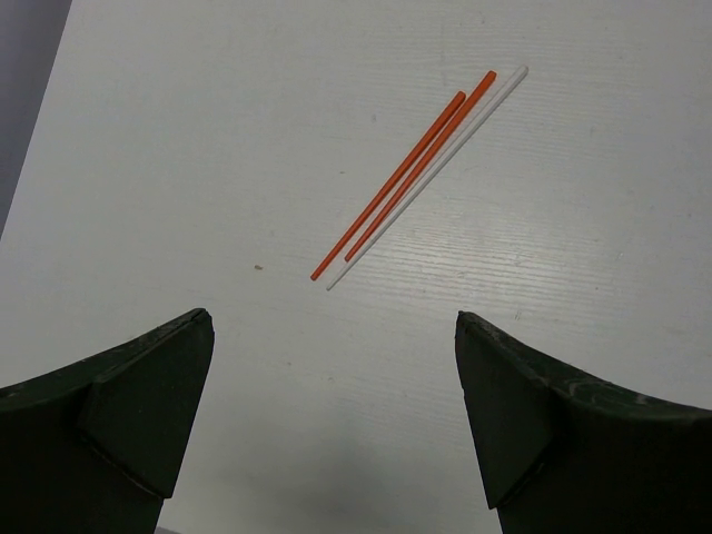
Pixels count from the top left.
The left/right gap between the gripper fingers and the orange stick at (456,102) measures 3.5 inches right.
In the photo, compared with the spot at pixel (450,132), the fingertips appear lower.
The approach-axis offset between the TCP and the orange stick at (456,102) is 9.4 inches.
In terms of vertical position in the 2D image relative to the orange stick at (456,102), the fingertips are further down.
